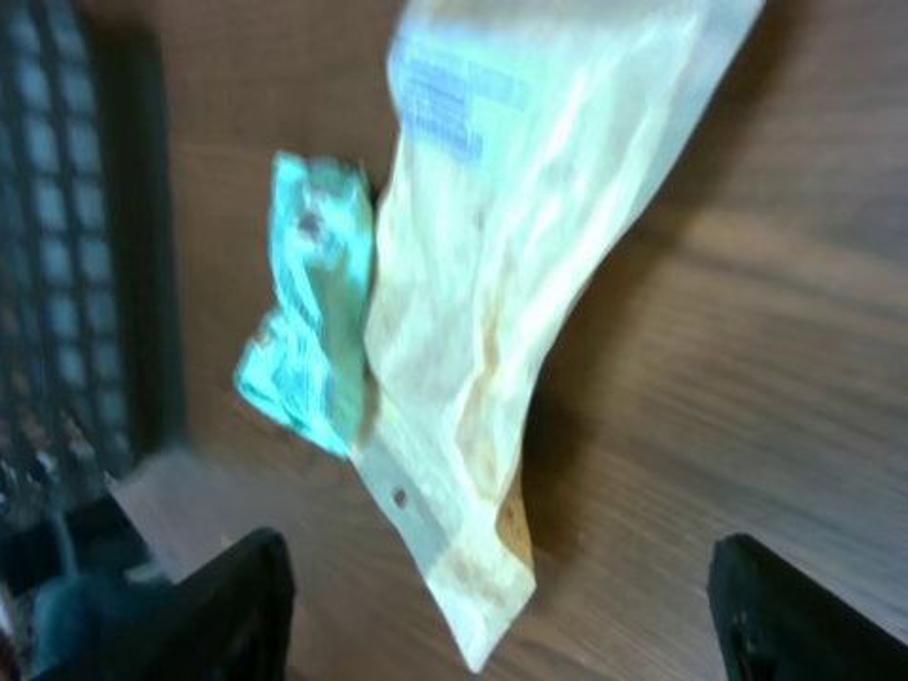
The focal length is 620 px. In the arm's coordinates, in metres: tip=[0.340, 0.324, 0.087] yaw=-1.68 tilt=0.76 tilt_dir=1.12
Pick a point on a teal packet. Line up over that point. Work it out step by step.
Teal packet: pixel (299, 377)
Spot straight below the gripper: (760, 414)
Gap right in the image ≈ -0.187 m
Gap up in the image ≈ -0.017 m (measured in the arm's xy plane; from this camera angle, the point appears above the landing spot)
Image right, in the arm's axes = (cos(yaw), sin(yaw)) = (cos(-1.68), sin(-1.68)) = (-0.109, -0.994)
Image up, in the arm's axes = (-sin(yaw), cos(yaw)) = (0.994, -0.109)
Move = gap right * image right + gap up * image up = -0.187 * (-0.109, -0.994) + (-0.017) * (0.994, -0.109) = (0.003, 0.188) m
Goal = tip + move = (0.340, 0.324) + (0.003, 0.188) = (0.343, 0.512) m
Distance to move = sqrt(0.003^2 + 0.188^2) = 0.188 m
Lined up before the move (within 0.02 m)? 0.188 >= 0.02, so no
